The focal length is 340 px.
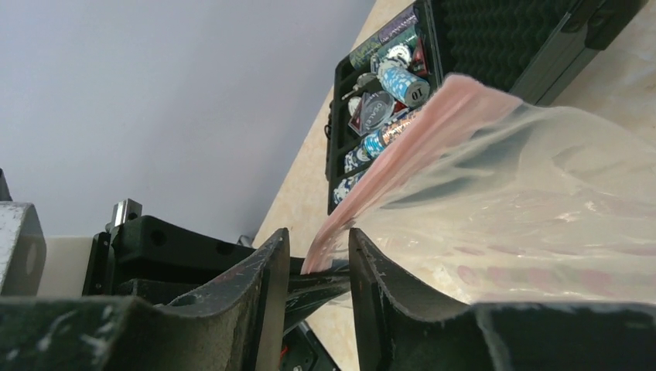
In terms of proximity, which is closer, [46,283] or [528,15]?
[46,283]

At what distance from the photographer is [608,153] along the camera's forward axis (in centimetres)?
30.4

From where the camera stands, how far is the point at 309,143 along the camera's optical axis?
2.434ft

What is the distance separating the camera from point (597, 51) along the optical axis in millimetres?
225

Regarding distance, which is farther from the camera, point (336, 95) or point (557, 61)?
point (336, 95)

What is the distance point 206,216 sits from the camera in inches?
29.96

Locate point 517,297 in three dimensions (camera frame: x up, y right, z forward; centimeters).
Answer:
(-9.9, 17.0, 29.9)

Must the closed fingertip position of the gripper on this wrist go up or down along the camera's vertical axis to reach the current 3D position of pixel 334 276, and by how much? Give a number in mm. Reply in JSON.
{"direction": "down", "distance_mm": 28}

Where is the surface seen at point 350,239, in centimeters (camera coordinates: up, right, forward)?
(-2.0, 0.8, 12.9)

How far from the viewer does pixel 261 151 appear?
78.0 cm

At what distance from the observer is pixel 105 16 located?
56.3cm

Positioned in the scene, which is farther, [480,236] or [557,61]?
[480,236]

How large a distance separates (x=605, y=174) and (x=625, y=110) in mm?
74

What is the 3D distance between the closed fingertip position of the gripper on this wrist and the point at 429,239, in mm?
218

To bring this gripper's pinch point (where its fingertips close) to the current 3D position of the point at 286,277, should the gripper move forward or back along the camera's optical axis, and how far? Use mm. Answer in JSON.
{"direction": "back", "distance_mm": 37}

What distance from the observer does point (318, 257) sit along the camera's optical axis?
0.17 meters

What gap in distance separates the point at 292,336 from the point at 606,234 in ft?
1.44

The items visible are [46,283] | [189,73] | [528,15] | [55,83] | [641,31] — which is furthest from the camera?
[189,73]

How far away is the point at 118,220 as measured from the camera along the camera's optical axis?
0.518 ft

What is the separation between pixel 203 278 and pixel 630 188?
1.122ft

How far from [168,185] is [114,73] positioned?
231 millimetres

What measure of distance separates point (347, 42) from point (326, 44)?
0.06 meters

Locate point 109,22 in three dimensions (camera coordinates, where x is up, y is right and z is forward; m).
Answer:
(0.284, -0.376, 0.568)

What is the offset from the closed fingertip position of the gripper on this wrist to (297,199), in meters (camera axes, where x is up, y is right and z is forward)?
(-0.003, -0.060, 0.545)

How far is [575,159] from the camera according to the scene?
0.31 metres

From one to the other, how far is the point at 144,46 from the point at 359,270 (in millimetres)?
670

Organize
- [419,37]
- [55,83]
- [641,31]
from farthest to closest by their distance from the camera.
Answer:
[55,83] > [419,37] > [641,31]
